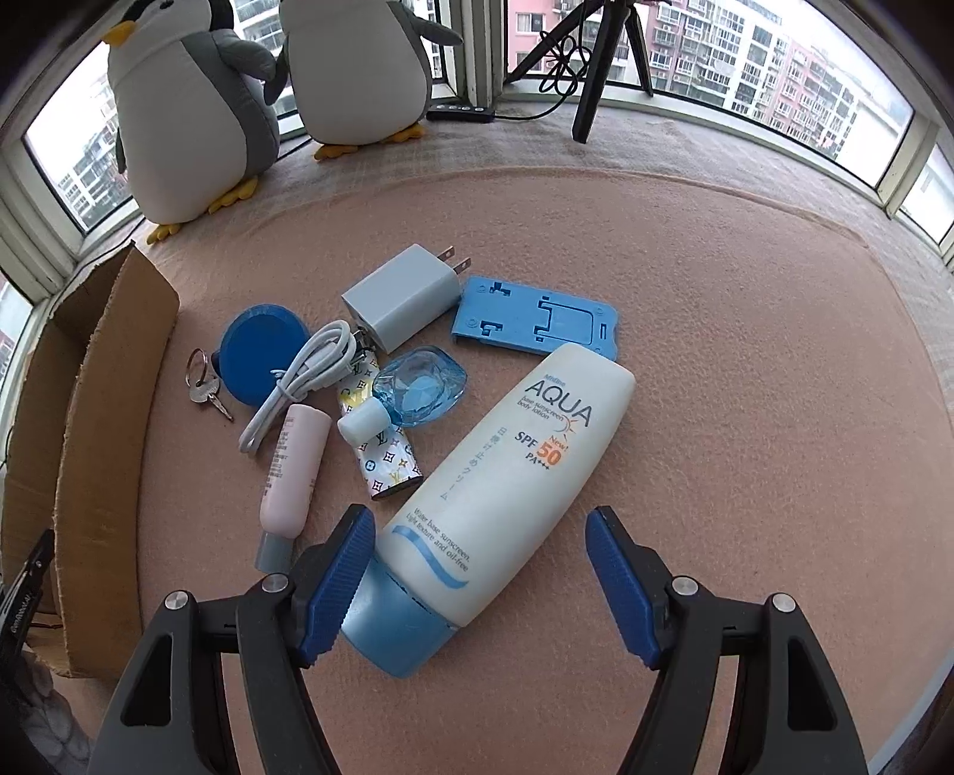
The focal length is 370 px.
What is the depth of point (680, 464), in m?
0.14
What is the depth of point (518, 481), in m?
0.12
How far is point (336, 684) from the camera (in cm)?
11.3
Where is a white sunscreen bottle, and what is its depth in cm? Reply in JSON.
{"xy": [462, 536], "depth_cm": 10.8}
